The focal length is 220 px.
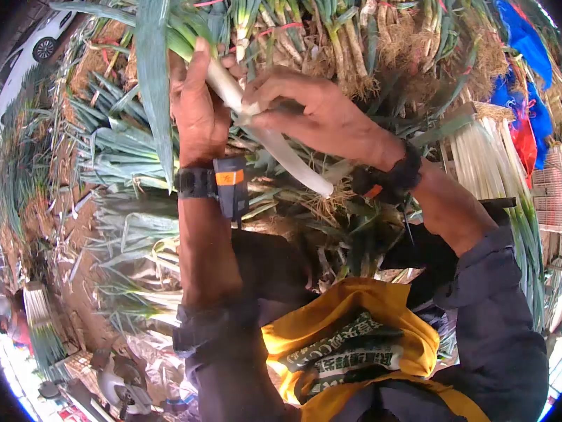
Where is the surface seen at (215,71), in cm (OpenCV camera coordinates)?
(-8.2, -17.1, 21.9)

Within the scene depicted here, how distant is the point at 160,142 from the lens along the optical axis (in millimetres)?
278

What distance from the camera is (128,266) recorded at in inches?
30.73

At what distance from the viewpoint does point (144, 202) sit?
712mm

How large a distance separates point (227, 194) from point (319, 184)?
0.187m

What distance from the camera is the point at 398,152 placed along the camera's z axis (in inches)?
8.01

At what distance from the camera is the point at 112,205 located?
73.7 centimetres

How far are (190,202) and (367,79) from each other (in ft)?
2.062

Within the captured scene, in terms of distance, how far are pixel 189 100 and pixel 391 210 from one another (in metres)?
0.605

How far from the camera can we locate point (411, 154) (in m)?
0.644

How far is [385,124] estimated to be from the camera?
0.721 metres

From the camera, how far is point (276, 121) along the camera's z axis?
0.210 meters

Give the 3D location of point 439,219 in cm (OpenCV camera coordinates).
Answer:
(20.7, 1.2, 23.0)

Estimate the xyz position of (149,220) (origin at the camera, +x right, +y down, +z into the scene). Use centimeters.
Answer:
(-46.7, 3.6, 67.2)

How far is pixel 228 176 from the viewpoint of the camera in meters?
0.232

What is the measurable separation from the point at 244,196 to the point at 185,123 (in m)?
0.115

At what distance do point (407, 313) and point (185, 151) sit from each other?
44.8cm
